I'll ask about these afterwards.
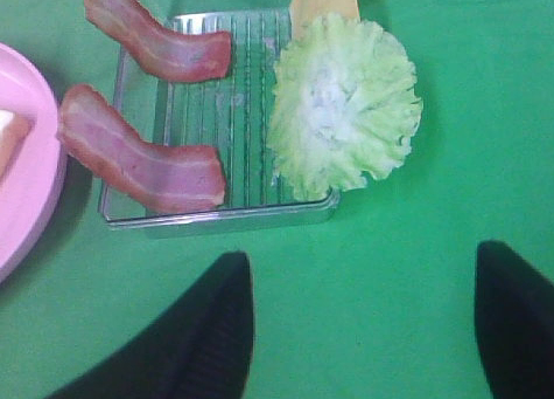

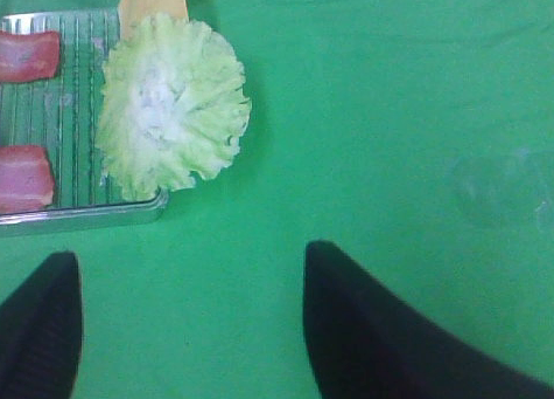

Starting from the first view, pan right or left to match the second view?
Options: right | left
right
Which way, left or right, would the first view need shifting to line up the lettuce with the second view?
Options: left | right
left
